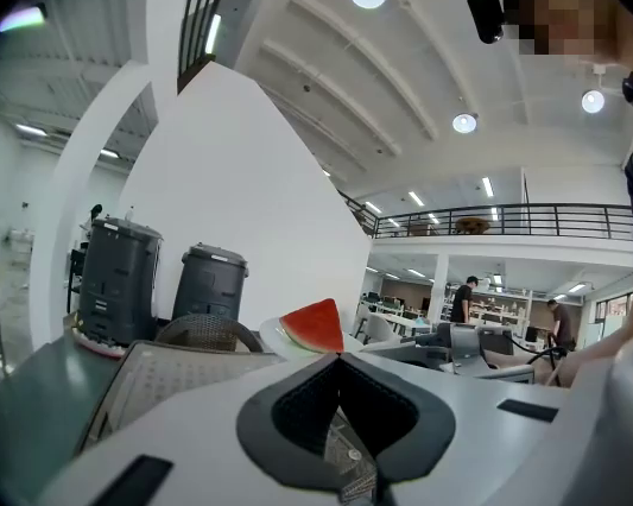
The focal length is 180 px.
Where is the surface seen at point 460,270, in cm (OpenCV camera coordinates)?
(428.4, 45.5, 436.5)

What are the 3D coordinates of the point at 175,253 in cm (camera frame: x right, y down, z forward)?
(-157.6, -1.8, 176.0)

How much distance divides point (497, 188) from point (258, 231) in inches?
282.13

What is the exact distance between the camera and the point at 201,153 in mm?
1847

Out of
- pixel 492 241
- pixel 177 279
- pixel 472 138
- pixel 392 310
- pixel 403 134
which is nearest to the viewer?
pixel 177 279

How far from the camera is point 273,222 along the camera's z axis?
7.892 ft

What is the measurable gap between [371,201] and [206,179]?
6.79 meters

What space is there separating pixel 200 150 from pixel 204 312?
6.039 feet

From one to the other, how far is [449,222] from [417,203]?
3.06 m

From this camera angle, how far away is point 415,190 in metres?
5.96

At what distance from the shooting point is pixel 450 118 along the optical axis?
11.845 feet

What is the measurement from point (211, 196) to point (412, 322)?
9.953 ft

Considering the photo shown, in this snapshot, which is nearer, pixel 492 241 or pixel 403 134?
pixel 492 241

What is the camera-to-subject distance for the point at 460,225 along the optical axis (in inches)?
152.02

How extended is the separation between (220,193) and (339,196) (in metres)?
1.85

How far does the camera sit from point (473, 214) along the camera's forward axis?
12.542 feet

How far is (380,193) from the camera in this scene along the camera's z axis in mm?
6276

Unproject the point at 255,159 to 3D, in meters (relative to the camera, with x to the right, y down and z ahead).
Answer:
(-0.809, -1.229, 2.217)

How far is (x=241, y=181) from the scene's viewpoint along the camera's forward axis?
2.14 metres

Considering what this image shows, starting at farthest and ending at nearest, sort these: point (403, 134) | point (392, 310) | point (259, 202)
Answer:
1. point (392, 310)
2. point (403, 134)
3. point (259, 202)

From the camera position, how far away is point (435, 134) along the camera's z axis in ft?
14.20

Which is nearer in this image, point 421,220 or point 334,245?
point 334,245

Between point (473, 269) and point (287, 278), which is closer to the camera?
point (287, 278)
